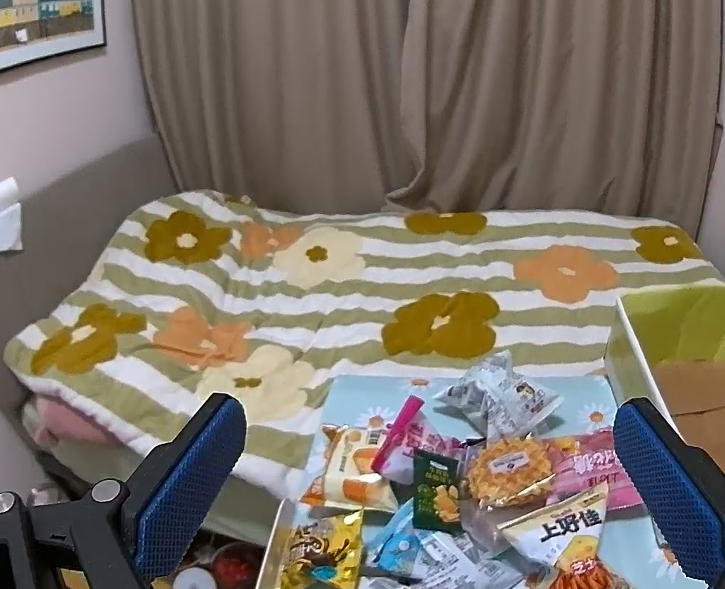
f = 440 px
Determine whether the point at (x=475, y=253) is located at a distance greater than 2 feet from the camera.
1. No
2. Yes
2. Yes
Determine whether the point at (x=563, y=105) is located at a distance greater than 3 feet from the camera.
1. No
2. Yes
2. Yes
Determine whether the point at (x=388, y=111) is located at a distance greater than 3 feet from the camera.
1. Yes
2. No
1. Yes
Determine whether the point at (x=684, y=585) is located at a distance greater than 0.4 feet from the camera.
1. Yes
2. No
1. Yes
Determine whether the point at (x=307, y=266) is located at a distance greater than 8 feet from the camera.
1. No
2. Yes
1. No
